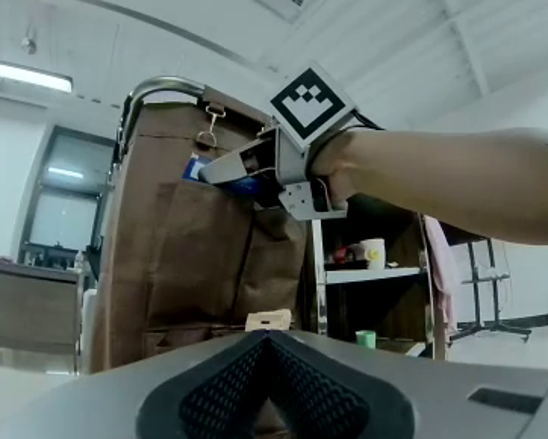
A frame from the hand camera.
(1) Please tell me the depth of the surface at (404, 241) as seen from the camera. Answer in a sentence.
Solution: From the lens, the surface at (404, 241) is about 88 cm away.
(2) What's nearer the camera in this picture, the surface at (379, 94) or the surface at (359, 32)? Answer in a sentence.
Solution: Of the two, the surface at (379, 94) and the surface at (359, 32), the one nearest the camera is the surface at (359, 32).
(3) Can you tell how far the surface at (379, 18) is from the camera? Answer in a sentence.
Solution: From the lens, the surface at (379, 18) is about 157 cm away.
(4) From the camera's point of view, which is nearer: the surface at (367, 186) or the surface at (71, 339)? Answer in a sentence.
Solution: Weighing the surface at (367, 186) against the surface at (71, 339) for camera distance, the nearer is the surface at (367, 186).
